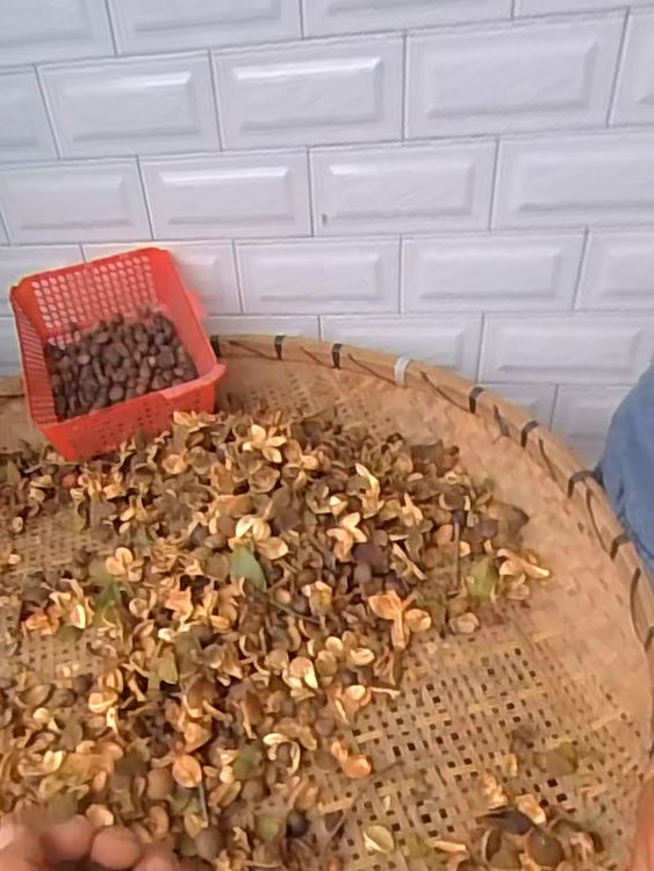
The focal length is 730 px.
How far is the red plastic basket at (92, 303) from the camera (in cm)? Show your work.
Opposite edges: (22, 377), (202, 316)
Actual span: about 21.7 cm
Span in pixels = sqrt((202 - 22)^2 + (377 - 316)^2) = 190 px
Distance from the camera = focal length * actual span / span in pixels = 730 * 21.7 / 190 = 83.4 cm
